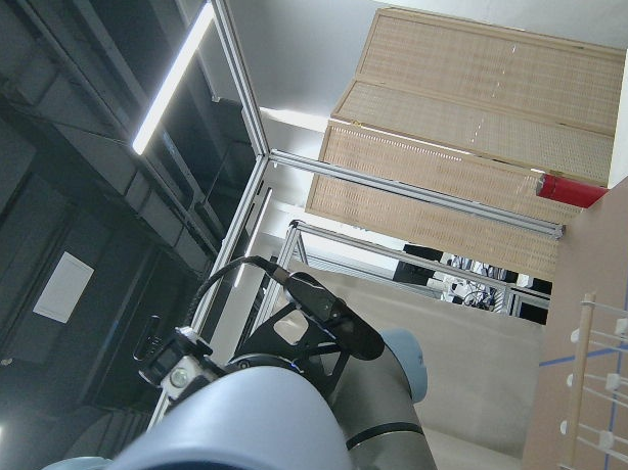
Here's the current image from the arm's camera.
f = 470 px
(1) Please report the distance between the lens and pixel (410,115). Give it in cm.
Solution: 201.2 centimetres.
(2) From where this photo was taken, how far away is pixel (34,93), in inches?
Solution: 104.5 inches.
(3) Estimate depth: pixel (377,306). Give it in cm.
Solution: 186.6 centimetres.
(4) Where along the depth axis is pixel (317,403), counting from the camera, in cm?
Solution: 13.4 centimetres.
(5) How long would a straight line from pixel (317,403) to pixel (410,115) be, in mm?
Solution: 2000 millimetres.
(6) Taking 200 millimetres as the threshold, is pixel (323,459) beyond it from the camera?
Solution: No.
